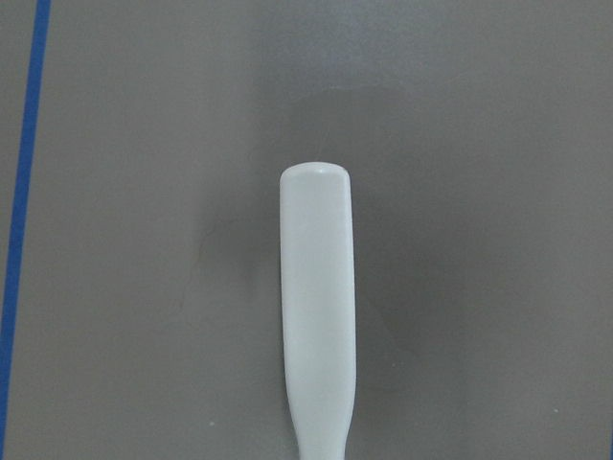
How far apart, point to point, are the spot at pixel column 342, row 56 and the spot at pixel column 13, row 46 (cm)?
23.0 centimetres

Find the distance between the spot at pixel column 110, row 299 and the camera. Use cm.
30.0 centimetres

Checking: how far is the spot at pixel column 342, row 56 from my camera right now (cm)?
29.5 centimetres

